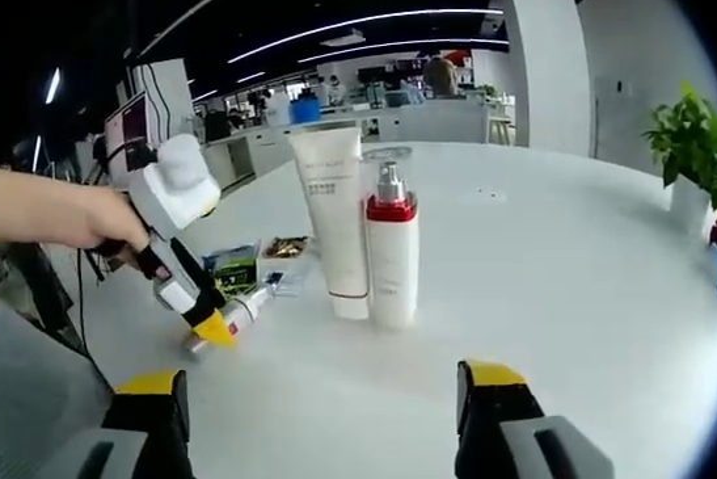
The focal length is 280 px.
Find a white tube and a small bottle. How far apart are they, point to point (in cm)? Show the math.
White tube: pixel (328, 155), depth ≈ 20.7 cm
Small bottle: pixel (392, 208), depth ≈ 19.8 cm
Difference across the image ≈ 6.3 cm
Depth difference = 20.7 - 19.8 = 0.9 cm
Straight-line distance = √(difference across the image² + depth difference²) = √(6.3² + 0.9²) = 6.4 cm
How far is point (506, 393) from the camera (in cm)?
6.5
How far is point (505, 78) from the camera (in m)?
3.68
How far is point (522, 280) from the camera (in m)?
0.27
